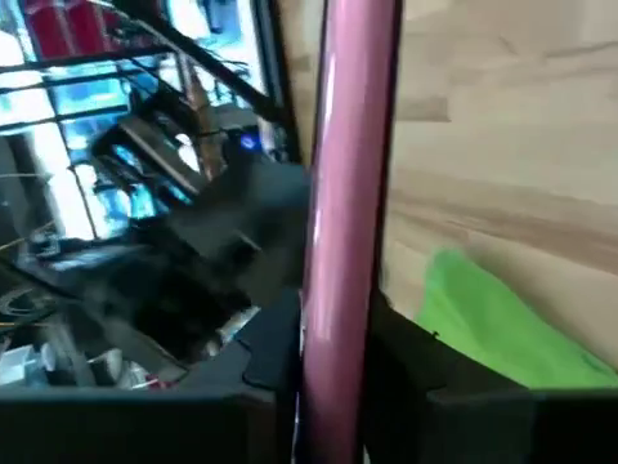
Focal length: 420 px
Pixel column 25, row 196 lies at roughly three hundred twenty-nine centimetres from the camera.
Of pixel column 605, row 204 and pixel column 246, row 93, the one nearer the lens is pixel column 605, row 204.
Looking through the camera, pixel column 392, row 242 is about forty-nine centimetres away.
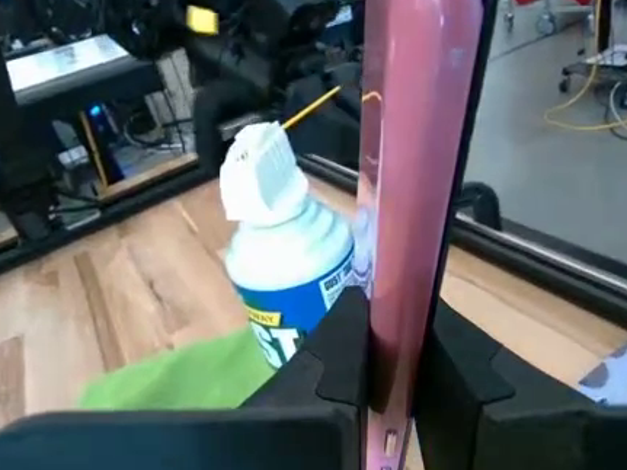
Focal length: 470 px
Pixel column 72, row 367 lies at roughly forty-seven centimetres from the camera.
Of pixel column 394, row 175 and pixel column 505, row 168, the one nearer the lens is pixel column 394, row 175.
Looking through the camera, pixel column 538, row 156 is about two hundred forty centimetres away.
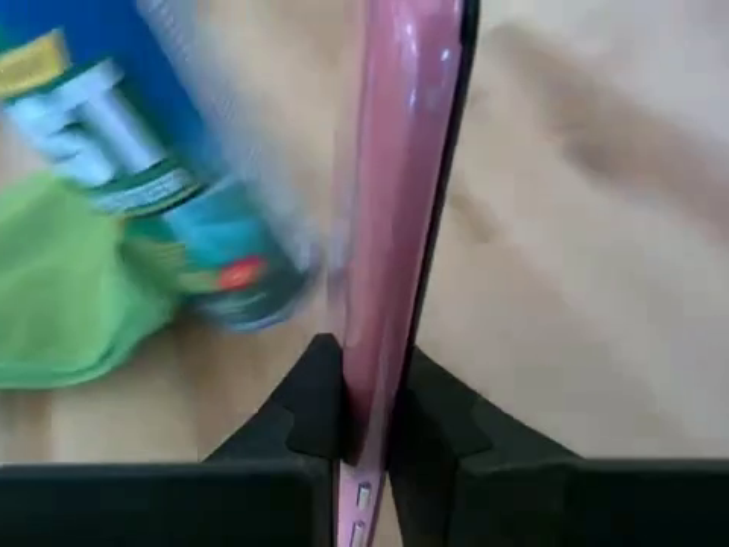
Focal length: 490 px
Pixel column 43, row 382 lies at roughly twenty centimetres from the camera.
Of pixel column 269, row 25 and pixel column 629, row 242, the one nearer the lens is pixel column 629, row 242.
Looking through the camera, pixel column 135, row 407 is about twenty-one centimetres away.
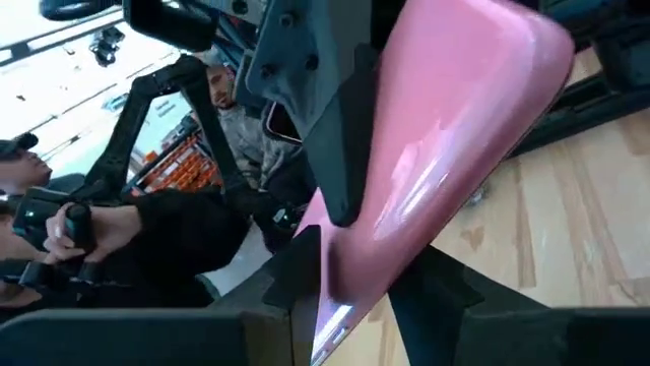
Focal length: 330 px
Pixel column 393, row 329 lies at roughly thirty-four centimetres from the camera.
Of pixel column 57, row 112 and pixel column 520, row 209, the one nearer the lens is pixel column 520, row 209.
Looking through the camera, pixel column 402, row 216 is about eight centimetres away.
